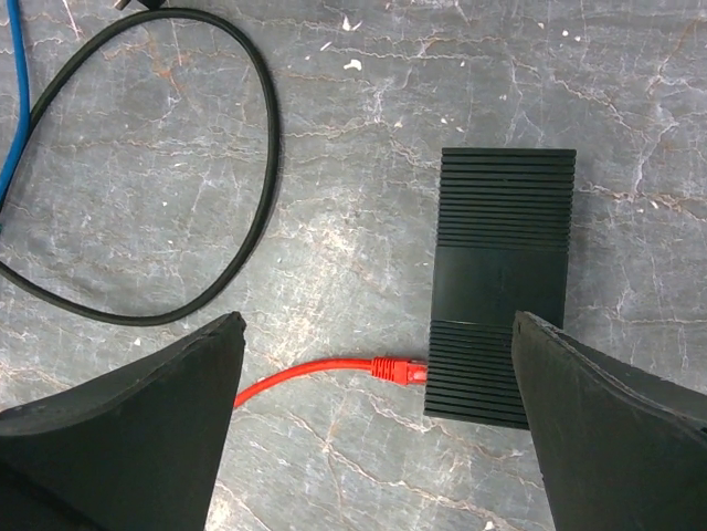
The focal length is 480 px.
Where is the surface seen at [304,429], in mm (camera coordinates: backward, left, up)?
(-297, 30, -102)

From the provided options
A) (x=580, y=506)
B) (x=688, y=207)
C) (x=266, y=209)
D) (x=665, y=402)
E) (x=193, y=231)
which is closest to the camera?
(x=665, y=402)

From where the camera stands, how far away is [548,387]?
0.114 metres

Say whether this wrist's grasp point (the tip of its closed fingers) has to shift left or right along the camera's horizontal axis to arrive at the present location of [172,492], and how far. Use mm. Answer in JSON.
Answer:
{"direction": "left", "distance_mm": 45}

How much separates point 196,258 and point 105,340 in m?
0.094

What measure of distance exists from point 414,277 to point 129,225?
0.202 metres

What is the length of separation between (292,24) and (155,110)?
0.110 m

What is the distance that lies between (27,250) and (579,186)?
1.257 feet

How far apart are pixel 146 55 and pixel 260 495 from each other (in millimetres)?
301

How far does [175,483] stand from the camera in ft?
0.336

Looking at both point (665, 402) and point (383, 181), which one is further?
point (383, 181)

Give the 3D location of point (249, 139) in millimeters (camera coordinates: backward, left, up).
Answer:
(-308, 66, 80)

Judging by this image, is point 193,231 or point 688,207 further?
point 193,231

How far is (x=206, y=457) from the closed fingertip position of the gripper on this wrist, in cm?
6.1

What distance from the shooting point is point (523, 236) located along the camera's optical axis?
231 millimetres

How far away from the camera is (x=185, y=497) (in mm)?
107

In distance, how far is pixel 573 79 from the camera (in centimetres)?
24.7

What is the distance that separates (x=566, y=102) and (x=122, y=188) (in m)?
0.290

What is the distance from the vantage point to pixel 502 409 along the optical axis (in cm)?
23.5

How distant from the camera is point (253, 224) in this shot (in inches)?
11.87

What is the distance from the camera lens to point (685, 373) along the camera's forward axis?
0.758 feet

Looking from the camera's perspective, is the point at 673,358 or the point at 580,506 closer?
the point at 580,506

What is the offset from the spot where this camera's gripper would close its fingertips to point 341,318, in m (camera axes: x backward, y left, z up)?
(-0.140, 0.014, -0.014)

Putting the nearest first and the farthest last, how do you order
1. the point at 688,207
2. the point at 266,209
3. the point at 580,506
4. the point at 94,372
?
the point at 580,506, the point at 688,207, the point at 266,209, the point at 94,372

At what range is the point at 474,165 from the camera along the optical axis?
238mm

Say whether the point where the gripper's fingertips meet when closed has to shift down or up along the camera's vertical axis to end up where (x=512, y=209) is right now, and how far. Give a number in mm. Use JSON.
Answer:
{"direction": "up", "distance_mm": 45}

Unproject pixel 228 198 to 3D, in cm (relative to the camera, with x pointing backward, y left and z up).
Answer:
(-31.3, 8.0, 4.3)
